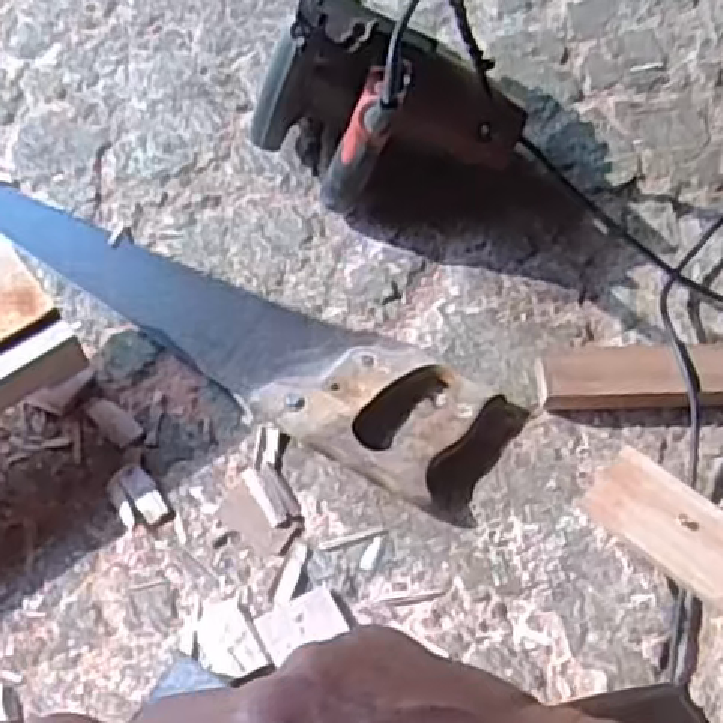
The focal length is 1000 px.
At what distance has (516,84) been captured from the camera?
0.971 metres

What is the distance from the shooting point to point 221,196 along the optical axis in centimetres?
92.0

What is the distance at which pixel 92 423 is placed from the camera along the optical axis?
816 mm

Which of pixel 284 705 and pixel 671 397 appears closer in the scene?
pixel 284 705

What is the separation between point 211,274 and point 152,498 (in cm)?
21.3

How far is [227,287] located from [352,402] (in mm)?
169

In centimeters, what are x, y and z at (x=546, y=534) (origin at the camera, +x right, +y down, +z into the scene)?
(14.2, 13.3, 75.8)

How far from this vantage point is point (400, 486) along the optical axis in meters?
0.748

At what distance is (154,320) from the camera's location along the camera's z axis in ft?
2.825

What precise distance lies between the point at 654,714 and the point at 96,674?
1.694 feet

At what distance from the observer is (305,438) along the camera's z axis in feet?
2.561

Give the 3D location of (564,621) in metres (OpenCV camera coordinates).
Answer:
(0.150, 0.193, 0.728)

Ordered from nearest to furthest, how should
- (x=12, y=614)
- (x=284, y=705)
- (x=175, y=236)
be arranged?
(x=284, y=705), (x=12, y=614), (x=175, y=236)

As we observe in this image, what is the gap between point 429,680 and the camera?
0.816ft

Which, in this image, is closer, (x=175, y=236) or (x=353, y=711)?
(x=353, y=711)

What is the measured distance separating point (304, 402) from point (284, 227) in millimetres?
191

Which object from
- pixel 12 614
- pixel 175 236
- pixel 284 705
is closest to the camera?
pixel 284 705

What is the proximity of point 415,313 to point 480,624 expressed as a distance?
27.0cm

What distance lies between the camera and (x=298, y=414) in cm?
78.3

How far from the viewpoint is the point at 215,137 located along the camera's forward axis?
951mm

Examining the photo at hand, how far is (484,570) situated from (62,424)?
358 mm

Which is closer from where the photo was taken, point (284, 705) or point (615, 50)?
point (284, 705)

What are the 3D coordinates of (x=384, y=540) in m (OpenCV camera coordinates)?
(0.017, 0.138, 0.764)
